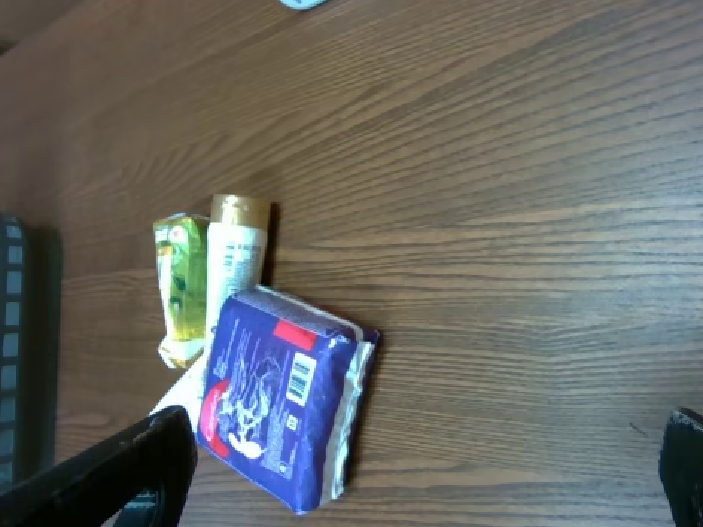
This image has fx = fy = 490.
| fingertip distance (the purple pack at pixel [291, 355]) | 25.5cm |
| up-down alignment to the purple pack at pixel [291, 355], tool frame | down by 12.8cm |
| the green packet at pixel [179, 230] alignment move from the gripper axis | left by 21.8cm; down by 8.3cm |
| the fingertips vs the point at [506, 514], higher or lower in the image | higher |
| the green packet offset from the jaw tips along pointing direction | 32.2cm |
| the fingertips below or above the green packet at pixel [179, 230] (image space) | below |
